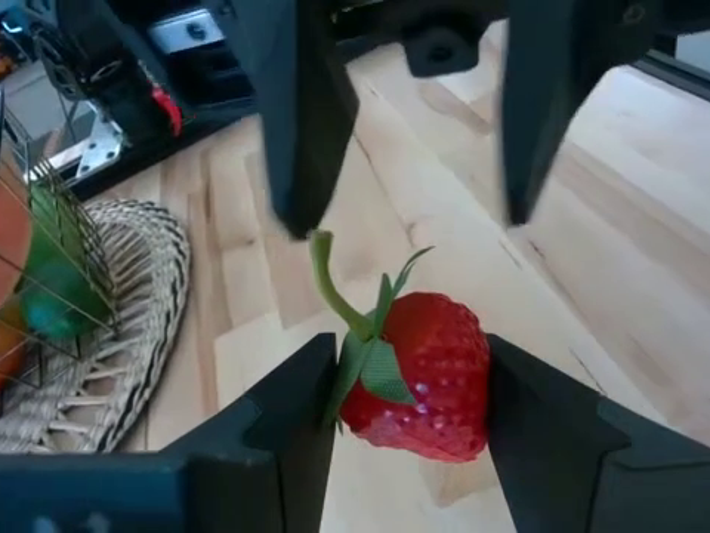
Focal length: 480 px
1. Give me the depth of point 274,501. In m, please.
It's 0.056 metres away.
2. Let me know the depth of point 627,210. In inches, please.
That's 9.3 inches.
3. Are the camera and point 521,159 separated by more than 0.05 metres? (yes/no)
Yes.
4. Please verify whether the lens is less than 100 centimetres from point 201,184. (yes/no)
Yes.
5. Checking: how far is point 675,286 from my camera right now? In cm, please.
Point 675,286 sits about 20.2 centimetres away.
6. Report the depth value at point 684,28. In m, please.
Somewhere near 0.122 metres.
